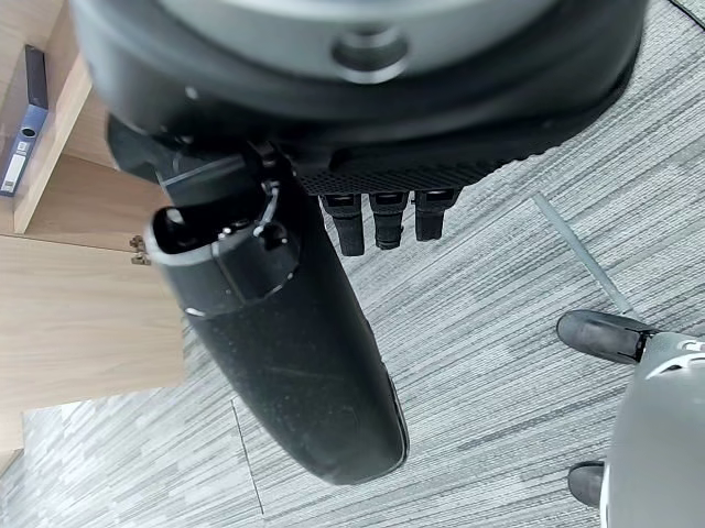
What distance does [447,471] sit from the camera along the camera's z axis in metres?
0.579

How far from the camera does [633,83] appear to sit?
481mm

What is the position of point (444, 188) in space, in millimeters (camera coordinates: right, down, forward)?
(20, -19, 73)

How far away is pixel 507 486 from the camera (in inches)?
20.86

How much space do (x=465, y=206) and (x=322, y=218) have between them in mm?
582

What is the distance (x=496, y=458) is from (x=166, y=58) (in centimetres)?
64.8

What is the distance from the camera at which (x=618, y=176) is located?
48.2cm

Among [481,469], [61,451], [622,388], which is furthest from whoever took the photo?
[61,451]

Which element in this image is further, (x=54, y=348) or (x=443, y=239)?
(x=54, y=348)

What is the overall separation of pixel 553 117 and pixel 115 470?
157.5 centimetres

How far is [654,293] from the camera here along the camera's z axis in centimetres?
45.1

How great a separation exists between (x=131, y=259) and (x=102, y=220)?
120 millimetres

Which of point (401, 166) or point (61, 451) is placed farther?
point (61, 451)

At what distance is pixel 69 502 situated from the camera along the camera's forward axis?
1360 millimetres

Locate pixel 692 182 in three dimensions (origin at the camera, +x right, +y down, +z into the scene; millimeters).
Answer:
(454, -125, 438)

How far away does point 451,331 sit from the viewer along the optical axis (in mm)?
591

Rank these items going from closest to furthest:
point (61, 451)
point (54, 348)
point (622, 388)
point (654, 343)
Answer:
1. point (654, 343)
2. point (622, 388)
3. point (54, 348)
4. point (61, 451)

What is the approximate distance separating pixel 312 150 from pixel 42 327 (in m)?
0.947

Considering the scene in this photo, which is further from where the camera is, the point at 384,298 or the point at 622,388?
the point at 384,298

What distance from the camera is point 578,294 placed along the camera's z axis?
498 millimetres

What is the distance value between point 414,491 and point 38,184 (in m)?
0.935

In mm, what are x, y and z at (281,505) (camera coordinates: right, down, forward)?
(-162, 532, 770)

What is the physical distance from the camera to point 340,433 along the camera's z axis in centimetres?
7.4
